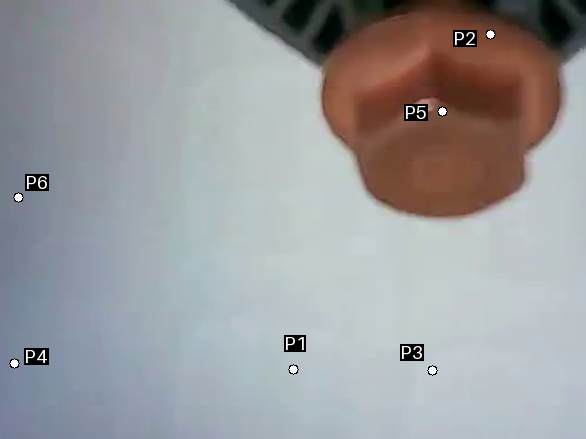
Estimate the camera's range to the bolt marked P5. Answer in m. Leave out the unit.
0.06
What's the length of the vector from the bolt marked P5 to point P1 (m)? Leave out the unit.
0.26
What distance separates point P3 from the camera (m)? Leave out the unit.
0.31
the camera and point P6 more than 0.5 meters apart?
No.
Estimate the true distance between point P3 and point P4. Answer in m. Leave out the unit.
0.23
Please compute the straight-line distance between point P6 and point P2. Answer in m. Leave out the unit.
0.30
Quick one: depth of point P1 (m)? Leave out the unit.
0.31
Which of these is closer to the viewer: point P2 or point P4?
point P2
